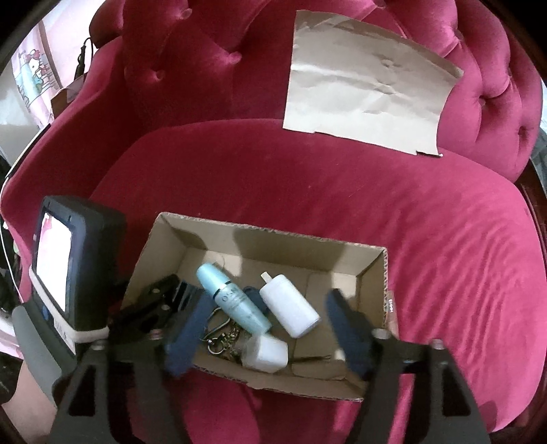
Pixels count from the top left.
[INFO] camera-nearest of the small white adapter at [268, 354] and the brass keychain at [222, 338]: The small white adapter
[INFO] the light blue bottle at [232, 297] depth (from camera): 7.1 inches
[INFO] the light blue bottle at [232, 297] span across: 1.0 inches
